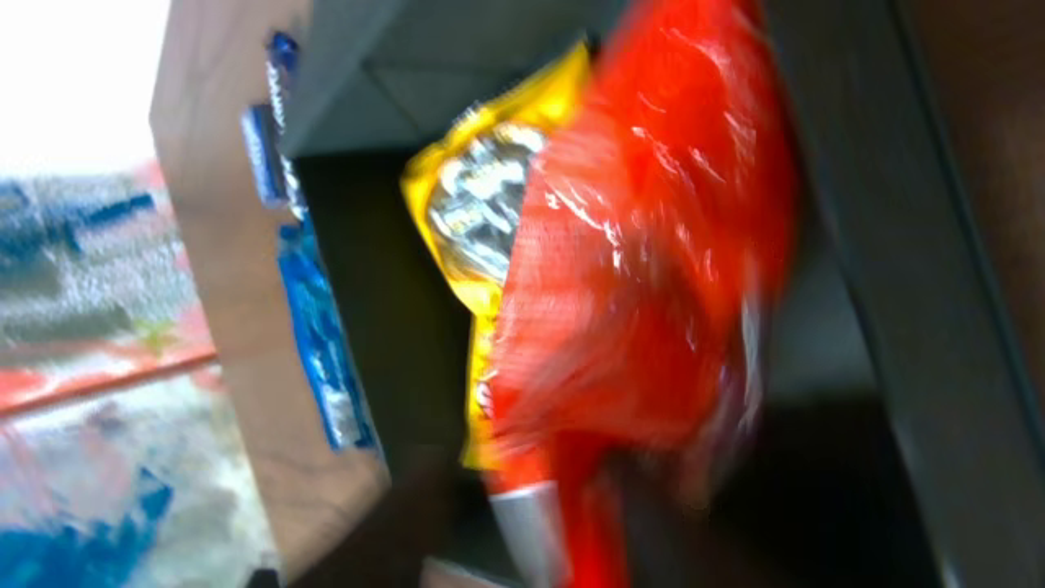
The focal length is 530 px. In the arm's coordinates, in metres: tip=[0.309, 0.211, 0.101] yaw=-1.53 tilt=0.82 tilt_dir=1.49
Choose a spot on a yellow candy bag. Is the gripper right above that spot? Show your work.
Yellow candy bag: pixel (466, 173)
Spot straight below the gripper: (775, 324)
Error right in the picture ≈ -0.119 m
Error up in the picture ≈ 0.038 m
Picture right, in the arm's axes = (cos(yaw), sin(yaw)) = (cos(-1.53), sin(-1.53)) = (0.041, -0.999)
Picture up, in the arm's axes = (-sin(yaw), cos(yaw)) = (0.999, 0.041)
Move = error right × picture right + error up × picture up = -0.119 × (0.041, -0.999) + 0.038 × (0.999, 0.041) = (0.033, 0.120) m
New position = tip + move = (0.309, 0.211) + (0.033, 0.120) = (0.342, 0.331) m
Length of the move = √(0.033² + 0.120²) = 0.124 m
Lined up (within 0.02 m)? 0.124 ≥ 0.02, so no
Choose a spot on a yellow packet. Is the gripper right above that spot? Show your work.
Yellow packet: pixel (534, 106)
Spot straight below the gripper: (775, 324)
Error right in the picture ≈ -0.088 m
Error up in the picture ≈ 0.064 m
Picture right, in the arm's axes = (cos(yaw), sin(yaw)) = (cos(-1.53), sin(-1.53)) = (0.041, -0.999)
Picture up, in the arm's axes = (-sin(yaw), cos(yaw)) = (0.999, 0.041)
Move = error right × picture right + error up × picture up = -0.088 × (0.041, -0.999) + 0.064 × (0.999, 0.041) = (0.060, 0.091) m
New position = tip + move = (0.309, 0.211) + (0.060, 0.091) = (0.369, 0.302) m
Length of the move = √(0.060² + 0.091²) = 0.109 m
Lined up (within 0.02 m)? 0.109 ≥ 0.02, so no
